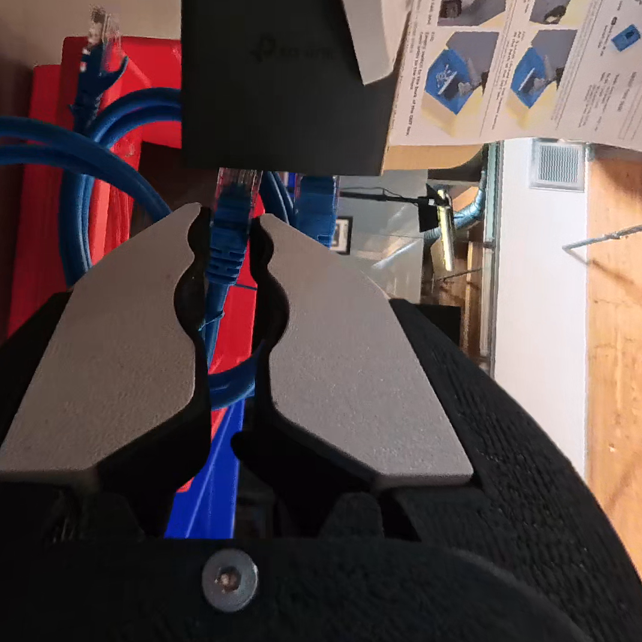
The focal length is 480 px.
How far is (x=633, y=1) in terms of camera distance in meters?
0.59

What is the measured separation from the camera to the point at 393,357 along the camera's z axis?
0.09 metres

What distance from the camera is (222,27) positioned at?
0.323ft

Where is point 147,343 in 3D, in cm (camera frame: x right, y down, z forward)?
(-3.1, 0.3, 8.1)

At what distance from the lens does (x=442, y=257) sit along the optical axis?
193.6cm

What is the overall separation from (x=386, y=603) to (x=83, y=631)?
0.03 meters

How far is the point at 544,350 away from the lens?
4192 millimetres

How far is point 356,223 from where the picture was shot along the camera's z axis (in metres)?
4.14

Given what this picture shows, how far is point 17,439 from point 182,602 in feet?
0.11

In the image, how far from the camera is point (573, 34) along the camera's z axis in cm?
61.6

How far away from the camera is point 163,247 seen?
4.02 inches

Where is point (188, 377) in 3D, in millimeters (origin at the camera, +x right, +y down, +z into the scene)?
(-22, 8, 77)

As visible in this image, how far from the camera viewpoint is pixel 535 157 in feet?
13.62

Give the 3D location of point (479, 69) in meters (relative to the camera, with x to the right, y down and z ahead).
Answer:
(0.189, -0.315, 0.597)
